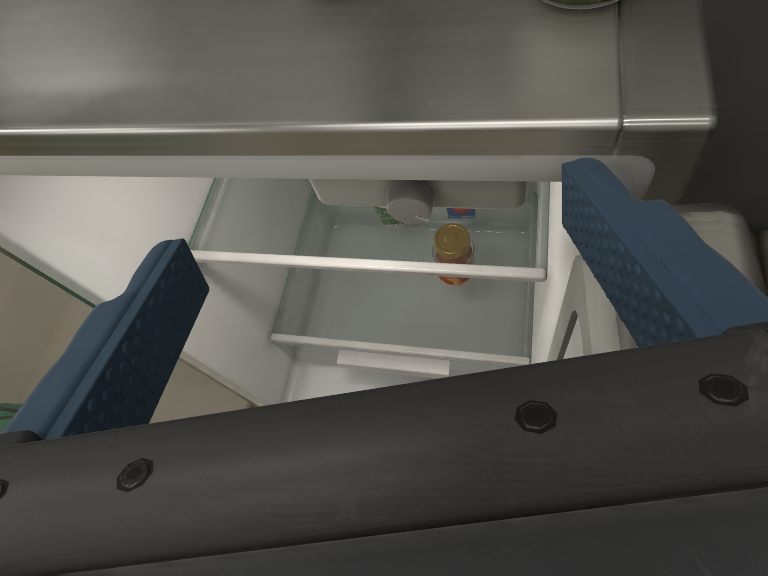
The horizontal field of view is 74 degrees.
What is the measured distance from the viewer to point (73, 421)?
96 mm

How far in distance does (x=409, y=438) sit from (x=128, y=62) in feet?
1.090

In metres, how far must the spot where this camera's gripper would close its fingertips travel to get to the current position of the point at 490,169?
0.125

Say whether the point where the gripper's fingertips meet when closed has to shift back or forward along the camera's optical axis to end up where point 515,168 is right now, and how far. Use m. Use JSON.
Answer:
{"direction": "forward", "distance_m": 0.099}

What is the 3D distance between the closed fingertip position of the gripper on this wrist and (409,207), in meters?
0.160

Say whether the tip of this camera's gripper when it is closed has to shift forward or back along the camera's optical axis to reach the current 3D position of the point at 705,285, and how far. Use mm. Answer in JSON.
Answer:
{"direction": "back", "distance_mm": 64}

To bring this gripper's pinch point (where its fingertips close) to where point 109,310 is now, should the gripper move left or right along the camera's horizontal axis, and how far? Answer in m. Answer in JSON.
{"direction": "left", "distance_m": 0.064}

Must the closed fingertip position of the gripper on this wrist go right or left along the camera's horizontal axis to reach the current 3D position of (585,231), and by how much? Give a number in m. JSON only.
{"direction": "right", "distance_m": 0.054}

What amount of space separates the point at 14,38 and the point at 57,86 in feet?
0.263

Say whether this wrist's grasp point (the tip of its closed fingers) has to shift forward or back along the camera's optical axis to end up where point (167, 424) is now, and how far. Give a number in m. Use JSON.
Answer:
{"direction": "back", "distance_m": 0.081}

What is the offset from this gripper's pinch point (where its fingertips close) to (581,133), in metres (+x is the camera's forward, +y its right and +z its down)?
(0.073, 0.091, -0.051)

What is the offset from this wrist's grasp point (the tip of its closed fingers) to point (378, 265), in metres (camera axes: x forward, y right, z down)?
(0.453, -0.003, -0.010)

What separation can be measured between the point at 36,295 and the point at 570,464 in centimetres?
163.9

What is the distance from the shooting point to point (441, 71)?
25.2 centimetres

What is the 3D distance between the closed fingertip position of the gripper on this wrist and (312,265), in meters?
0.481

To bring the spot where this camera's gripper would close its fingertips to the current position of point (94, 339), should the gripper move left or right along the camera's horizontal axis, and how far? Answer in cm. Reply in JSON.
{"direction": "left", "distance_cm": 6.2}

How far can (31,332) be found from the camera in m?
1.321

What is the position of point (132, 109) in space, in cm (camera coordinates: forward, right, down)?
(28.6, -14.2, -10.1)

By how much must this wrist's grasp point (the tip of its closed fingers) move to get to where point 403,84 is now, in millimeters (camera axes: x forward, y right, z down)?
(101, 13, -84)

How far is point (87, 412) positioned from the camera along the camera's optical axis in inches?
3.94
